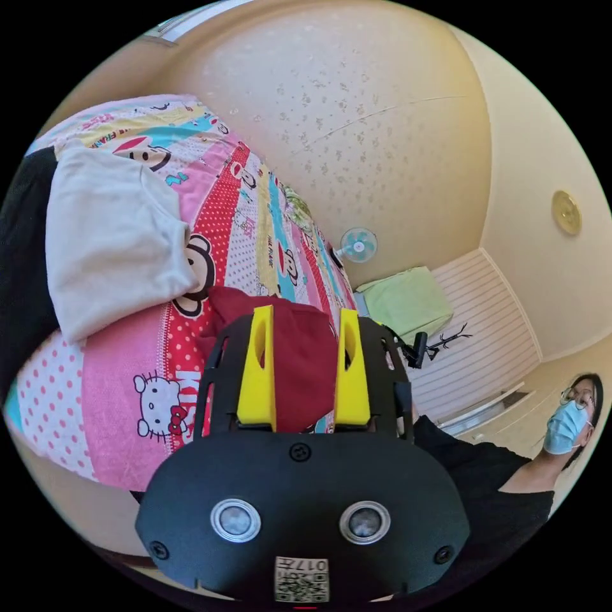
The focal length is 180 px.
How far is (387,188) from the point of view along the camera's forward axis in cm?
140.8

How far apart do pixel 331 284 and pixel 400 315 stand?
158.9cm

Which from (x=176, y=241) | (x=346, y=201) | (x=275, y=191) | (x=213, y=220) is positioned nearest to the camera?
(x=176, y=241)

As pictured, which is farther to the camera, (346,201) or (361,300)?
(361,300)

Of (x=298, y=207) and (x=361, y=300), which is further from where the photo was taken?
(x=361, y=300)

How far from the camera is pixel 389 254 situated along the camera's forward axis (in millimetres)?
2194

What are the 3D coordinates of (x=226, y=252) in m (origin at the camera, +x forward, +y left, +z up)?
(0.431, 0.217, 0.158)

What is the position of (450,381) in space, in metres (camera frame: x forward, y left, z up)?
(2.051, -2.099, -1.029)

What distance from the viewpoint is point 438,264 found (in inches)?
98.90

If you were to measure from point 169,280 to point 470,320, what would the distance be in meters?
3.270

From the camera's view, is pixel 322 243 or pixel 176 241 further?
pixel 322 243

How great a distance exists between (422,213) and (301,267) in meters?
1.819

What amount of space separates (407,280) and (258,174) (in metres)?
2.450

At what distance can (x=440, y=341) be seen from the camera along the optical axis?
2.185m

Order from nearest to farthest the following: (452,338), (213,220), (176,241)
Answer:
1. (176,241)
2. (213,220)
3. (452,338)

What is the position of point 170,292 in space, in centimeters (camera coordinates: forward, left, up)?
(24.1, 22.6, 3.2)

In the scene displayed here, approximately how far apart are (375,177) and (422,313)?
1860 mm

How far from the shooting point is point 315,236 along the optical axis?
150.2 centimetres

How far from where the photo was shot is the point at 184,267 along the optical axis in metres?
0.251

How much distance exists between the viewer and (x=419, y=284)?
94.86 inches

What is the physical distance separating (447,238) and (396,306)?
1318mm

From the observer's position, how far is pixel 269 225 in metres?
0.763

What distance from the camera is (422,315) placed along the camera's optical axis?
2248 millimetres
